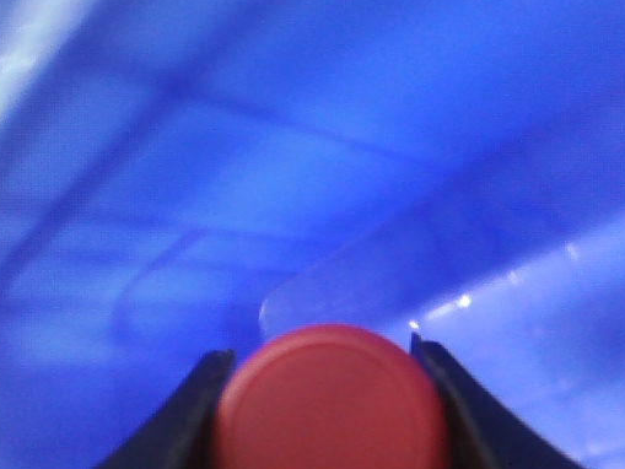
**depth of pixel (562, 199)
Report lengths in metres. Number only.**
0.205

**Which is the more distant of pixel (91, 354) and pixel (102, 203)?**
pixel (91, 354)

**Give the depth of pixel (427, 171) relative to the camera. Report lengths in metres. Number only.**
0.226

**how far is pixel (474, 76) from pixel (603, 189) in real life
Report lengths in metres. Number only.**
0.059

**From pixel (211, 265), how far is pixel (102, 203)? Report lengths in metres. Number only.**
0.071

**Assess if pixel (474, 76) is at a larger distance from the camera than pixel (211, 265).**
no

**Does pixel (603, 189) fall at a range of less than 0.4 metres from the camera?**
yes

